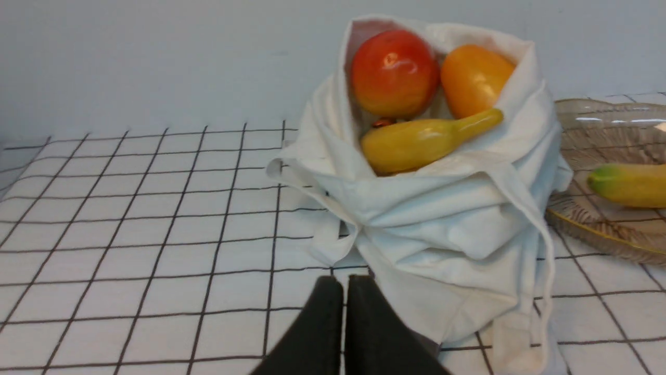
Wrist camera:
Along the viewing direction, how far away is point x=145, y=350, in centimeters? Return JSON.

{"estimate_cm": 31.0}

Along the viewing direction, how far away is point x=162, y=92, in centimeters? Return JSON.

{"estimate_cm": 54.3}

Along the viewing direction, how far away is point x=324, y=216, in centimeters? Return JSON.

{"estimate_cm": 42.3}

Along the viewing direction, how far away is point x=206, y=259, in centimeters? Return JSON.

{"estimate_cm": 38.1}

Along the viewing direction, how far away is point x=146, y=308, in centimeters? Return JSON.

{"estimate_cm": 34.0}

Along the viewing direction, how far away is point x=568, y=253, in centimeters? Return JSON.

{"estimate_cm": 37.6}

